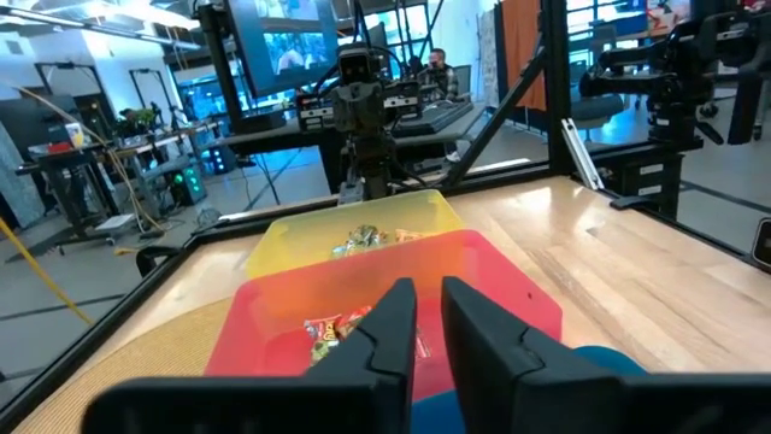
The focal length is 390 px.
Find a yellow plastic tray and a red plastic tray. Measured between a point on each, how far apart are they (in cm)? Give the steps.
Yellow plastic tray: pixel (304, 235), depth ~ 59.2 cm
Red plastic tray: pixel (325, 289), depth ~ 42.6 cm
Gap across the image ~ 8.0 cm
Depth gap = 59.2 - 42.6 = 16.6 cm
Total distance = sqrt(gap across the image**2 + depth gap**2) = sqrt(8.0**2 + 16.6**2) = 18.4 cm
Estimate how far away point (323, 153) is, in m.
1.23
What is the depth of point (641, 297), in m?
0.37
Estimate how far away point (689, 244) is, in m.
0.45
